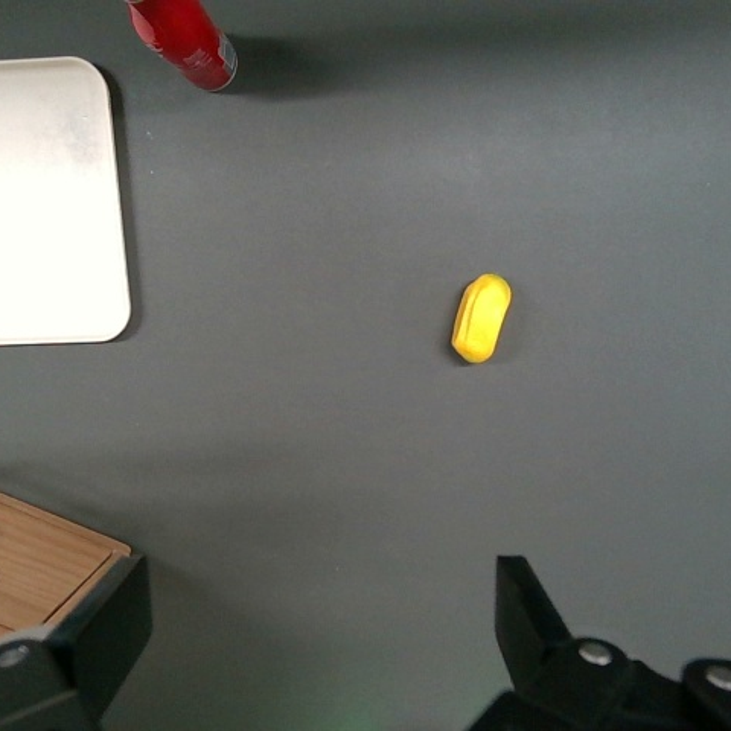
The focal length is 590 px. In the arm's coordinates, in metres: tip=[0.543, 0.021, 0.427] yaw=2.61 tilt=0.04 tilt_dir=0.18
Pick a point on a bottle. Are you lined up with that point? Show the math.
Bottle: pixel (178, 29)
Spot straight below the gripper: (359, 350)
Offset right in the image ≈ -0.124 m
Offset up in the image ≈ 0.258 m
Image right, in the arm's axes = (cos(yaw), sin(yaw)) = (cos(2.61), sin(2.61)) = (-0.862, 0.507)
Image up, in the arm's axes = (-sin(yaw), cos(yaw)) = (-0.507, -0.862)
Move = offset right × image right + offset up × image up = -0.124 × (-0.862, 0.507) + 0.258 × (-0.507, -0.862) = (-0.024, -0.285) m
Goal = tip + move = (0.543, 0.021) + (-0.024, -0.285) = (0.519, -0.264) m
Distance to move = √((-0.024)² + (-0.285)²) = 0.286 m
Lined up (within 0.02 m)? 0.286 ≥ 0.02, so no
